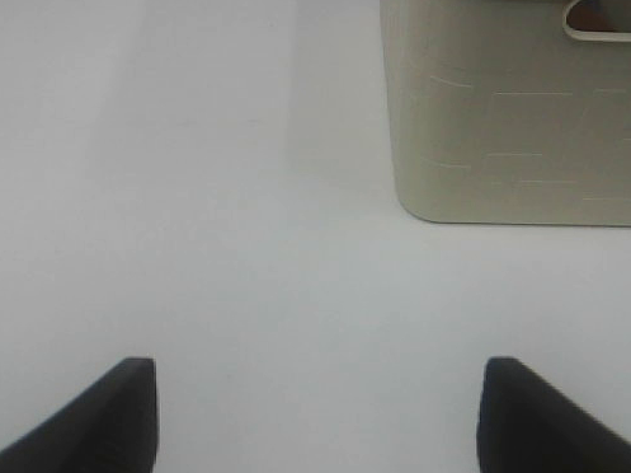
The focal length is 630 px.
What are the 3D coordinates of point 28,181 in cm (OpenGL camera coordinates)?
(-22.2, 4.3, -49.7)

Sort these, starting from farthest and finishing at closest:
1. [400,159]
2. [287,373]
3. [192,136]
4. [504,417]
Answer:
[192,136] → [400,159] → [287,373] → [504,417]

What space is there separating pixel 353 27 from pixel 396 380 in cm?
38.5

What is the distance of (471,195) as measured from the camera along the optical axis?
44.3cm

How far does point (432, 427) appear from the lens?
372 mm

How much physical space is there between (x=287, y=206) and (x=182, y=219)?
0.079m

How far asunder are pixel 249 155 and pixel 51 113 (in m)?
0.179

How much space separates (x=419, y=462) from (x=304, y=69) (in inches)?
14.67

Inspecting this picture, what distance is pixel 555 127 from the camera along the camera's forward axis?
1.289 feet

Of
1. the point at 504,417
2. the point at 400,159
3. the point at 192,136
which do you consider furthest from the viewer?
the point at 192,136

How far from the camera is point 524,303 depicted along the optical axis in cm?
42.8

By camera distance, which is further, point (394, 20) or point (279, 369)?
point (394, 20)

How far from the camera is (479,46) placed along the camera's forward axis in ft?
1.141

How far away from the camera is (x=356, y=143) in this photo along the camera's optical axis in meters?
0.529

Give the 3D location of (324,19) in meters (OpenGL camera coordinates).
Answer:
(0.009, 0.218, -0.644)

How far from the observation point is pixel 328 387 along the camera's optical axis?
1.271ft

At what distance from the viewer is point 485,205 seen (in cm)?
45.1

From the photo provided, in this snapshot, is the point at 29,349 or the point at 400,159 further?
the point at 400,159

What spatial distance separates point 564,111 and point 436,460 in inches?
8.58

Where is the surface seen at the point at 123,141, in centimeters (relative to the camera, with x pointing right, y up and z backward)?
(-15.8, 7.8, -52.8)

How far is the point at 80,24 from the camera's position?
2.081 ft

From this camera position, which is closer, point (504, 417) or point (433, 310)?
point (504, 417)

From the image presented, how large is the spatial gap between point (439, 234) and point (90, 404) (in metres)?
0.391
